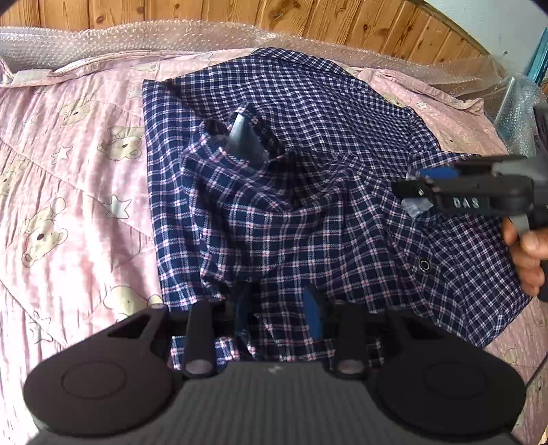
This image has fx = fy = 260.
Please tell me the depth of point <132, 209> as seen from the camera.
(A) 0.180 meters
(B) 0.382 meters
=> (A)
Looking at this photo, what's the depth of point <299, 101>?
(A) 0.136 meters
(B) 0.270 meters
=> (B)
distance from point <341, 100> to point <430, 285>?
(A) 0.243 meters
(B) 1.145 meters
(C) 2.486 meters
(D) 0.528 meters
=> (A)
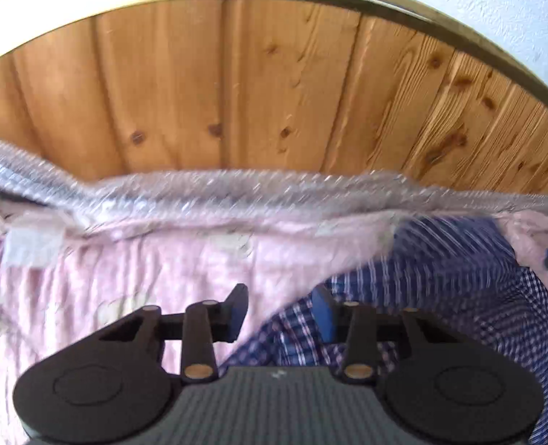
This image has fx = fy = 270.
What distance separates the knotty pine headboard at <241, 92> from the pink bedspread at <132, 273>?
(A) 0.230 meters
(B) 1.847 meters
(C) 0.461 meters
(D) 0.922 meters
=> (A)
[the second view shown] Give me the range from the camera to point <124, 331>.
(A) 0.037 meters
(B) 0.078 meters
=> (B)
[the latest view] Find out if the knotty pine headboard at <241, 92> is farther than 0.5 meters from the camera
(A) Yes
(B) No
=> (B)
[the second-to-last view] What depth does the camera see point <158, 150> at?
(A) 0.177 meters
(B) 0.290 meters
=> (A)
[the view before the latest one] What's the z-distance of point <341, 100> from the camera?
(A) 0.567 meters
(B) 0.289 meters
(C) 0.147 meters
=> (B)
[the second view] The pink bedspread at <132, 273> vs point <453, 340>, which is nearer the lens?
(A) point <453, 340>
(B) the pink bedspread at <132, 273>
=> (A)
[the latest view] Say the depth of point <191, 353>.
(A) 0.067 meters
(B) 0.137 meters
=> (A)
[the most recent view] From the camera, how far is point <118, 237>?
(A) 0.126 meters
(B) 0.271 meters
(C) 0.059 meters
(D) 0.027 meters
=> (B)
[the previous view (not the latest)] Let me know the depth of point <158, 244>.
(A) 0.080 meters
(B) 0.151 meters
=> (B)
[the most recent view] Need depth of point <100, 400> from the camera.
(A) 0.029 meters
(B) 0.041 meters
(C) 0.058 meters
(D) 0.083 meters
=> (B)
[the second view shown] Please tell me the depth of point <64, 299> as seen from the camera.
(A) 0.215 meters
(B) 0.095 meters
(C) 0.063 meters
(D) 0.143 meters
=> (A)
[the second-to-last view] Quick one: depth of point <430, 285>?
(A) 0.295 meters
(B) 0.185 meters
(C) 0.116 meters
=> (B)
